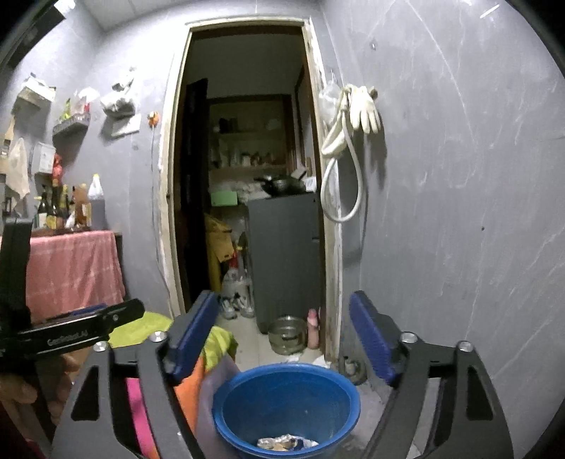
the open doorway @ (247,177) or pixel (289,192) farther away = The open doorway @ (247,177)
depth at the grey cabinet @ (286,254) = 1.247 m
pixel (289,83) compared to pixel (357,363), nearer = Pixel (357,363)
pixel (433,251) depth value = 0.455 m
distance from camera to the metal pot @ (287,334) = 1.070 m
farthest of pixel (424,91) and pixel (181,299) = Pixel (181,299)
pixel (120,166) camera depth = 0.752 m
